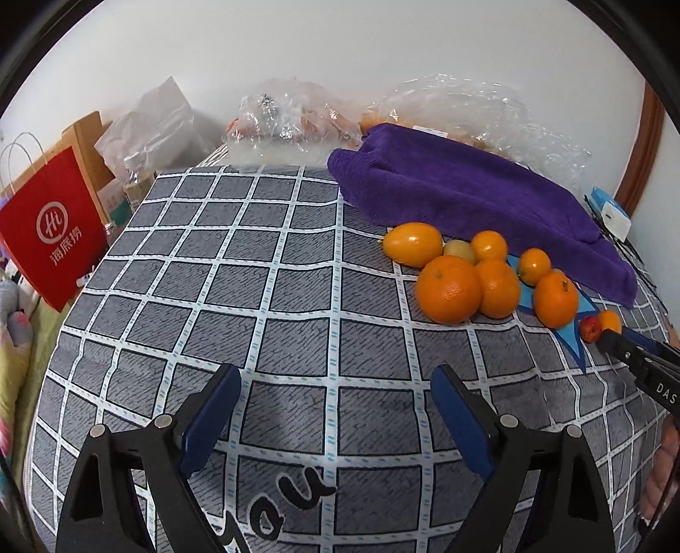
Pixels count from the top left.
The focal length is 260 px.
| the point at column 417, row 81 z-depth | 30.7 cm |
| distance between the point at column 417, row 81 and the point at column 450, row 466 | 48.8 cm |
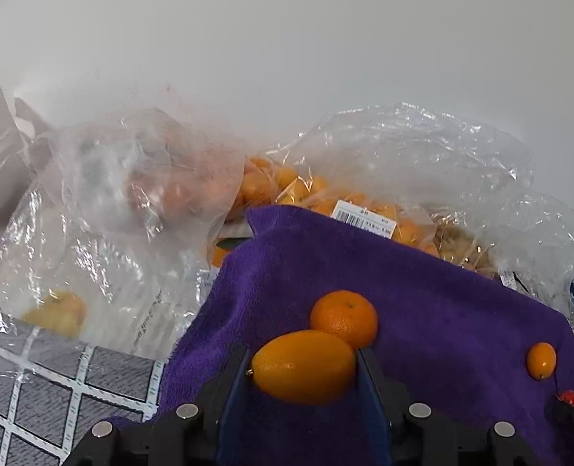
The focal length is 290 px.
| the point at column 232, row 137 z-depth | 33.5 cm |
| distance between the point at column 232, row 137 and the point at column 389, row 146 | 17.8 cm |
